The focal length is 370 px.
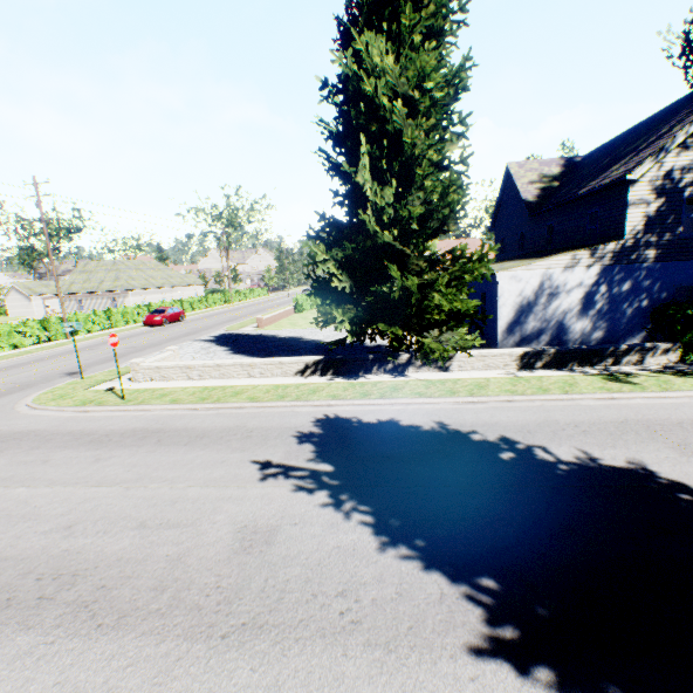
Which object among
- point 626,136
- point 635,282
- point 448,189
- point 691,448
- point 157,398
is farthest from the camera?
point 626,136

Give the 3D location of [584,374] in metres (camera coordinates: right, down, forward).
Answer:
(7.96, 0.93, 12.37)

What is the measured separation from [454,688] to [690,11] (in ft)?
106

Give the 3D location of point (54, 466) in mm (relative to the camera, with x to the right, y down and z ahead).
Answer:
(-6637, 2735, 8586)

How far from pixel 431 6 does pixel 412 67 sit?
173cm

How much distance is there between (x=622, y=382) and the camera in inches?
445

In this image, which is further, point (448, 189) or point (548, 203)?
point (548, 203)

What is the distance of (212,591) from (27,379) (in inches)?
710

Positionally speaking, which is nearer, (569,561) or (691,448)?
(569,561)

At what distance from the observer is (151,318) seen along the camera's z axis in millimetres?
35047

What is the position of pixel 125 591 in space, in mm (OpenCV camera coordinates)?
(-2889, 3216, 4910)

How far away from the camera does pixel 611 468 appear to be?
6908 mm

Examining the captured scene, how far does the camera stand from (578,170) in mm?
24230

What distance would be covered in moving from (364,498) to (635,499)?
14.5 ft

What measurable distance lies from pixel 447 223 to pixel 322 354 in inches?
343

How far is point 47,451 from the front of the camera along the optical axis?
9.44 meters

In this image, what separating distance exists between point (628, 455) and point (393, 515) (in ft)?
16.5

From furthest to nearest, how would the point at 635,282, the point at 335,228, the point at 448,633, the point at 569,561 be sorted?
the point at 635,282
the point at 335,228
the point at 569,561
the point at 448,633

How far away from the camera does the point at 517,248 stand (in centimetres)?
2826

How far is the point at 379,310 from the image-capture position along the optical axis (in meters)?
13.5

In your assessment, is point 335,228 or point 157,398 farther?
point 335,228

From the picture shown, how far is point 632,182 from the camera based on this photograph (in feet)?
49.0

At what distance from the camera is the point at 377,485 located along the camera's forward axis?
692cm
